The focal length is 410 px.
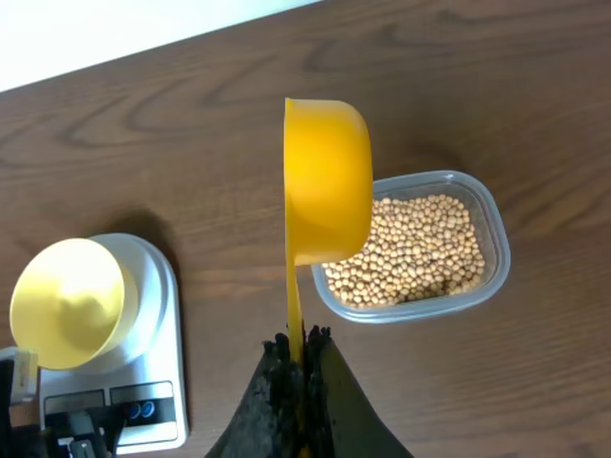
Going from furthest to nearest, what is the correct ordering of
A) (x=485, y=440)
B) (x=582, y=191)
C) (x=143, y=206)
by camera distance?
(x=143, y=206)
(x=582, y=191)
(x=485, y=440)

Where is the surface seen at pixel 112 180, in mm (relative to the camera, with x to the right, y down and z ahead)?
(-236, -60, 496)

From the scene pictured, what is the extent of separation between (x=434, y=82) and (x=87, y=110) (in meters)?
0.440

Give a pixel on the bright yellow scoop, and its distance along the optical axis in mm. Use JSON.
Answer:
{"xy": [330, 180], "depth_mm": 106}

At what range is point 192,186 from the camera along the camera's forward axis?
18.77 inches

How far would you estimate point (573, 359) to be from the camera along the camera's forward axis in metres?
0.373

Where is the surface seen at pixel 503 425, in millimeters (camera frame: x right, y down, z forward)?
(172, 172, 366)

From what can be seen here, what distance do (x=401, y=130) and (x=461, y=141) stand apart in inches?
2.52

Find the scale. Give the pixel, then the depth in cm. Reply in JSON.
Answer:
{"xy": [159, 332], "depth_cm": 40.9}

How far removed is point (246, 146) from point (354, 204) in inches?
15.44

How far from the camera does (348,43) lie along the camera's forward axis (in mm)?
503

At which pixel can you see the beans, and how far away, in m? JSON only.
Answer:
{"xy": [420, 248], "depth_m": 0.377}

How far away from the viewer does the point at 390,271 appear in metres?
0.363

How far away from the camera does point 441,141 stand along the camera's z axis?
0.450 meters

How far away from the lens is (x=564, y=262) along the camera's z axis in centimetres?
39.7

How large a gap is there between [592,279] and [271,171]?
1.092ft

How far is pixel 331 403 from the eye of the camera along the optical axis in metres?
0.066

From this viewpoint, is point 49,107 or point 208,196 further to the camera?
point 49,107

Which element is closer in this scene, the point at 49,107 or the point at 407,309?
the point at 407,309

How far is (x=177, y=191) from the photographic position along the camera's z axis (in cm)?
47.8

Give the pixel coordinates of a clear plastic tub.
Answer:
(497, 260)
